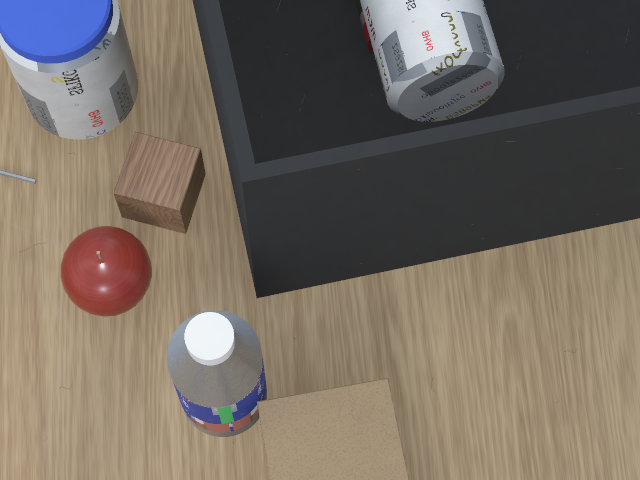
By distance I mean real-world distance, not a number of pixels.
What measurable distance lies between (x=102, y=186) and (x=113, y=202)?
0.051 ft

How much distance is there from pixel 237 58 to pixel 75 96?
0.147 m

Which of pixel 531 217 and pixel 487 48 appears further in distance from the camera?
pixel 531 217

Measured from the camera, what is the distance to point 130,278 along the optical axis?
3.215 feet

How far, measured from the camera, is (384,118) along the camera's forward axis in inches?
42.25

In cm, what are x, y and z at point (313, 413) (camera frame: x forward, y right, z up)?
(94.5, -0.4, -11.5)

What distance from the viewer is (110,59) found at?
983 millimetres

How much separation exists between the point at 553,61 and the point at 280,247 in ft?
0.953

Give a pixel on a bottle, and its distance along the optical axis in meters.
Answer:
(217, 372), 0.880 meters

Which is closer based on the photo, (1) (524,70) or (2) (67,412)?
(2) (67,412)

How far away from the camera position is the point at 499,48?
1.093 metres

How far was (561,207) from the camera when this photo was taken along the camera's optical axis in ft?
3.240

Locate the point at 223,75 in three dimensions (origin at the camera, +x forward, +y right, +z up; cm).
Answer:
(84.4, -5.7, 9.7)

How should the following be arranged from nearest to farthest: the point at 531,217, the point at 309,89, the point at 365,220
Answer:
the point at 365,220, the point at 531,217, the point at 309,89

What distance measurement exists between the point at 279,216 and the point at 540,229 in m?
0.229

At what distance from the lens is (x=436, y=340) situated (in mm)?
1018

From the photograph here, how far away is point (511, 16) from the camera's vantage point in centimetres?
110.3

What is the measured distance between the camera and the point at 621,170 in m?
0.944
